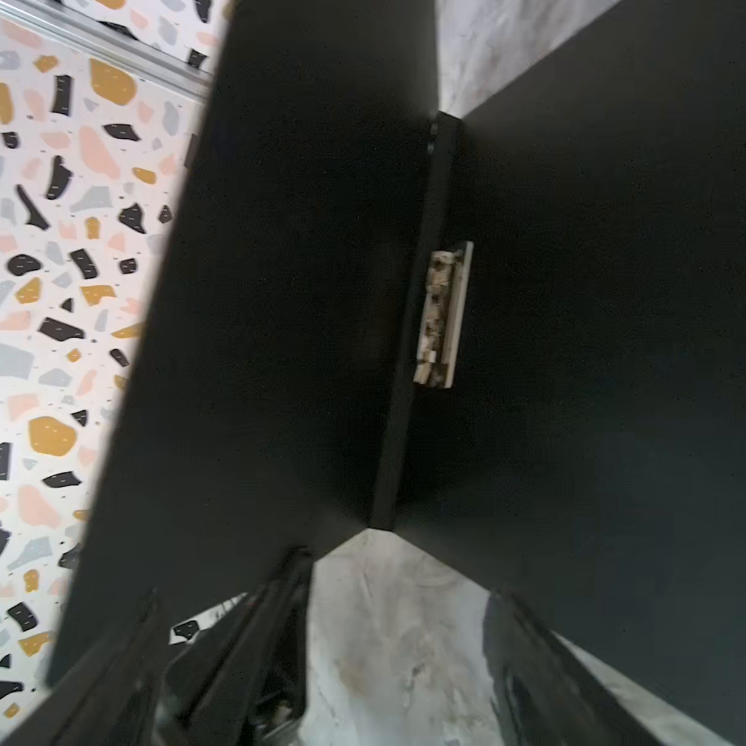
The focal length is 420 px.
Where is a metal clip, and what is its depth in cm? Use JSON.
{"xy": [450, 262], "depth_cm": 30.8}
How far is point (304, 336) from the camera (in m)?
0.173
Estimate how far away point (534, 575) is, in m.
0.212
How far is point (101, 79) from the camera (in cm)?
61.6
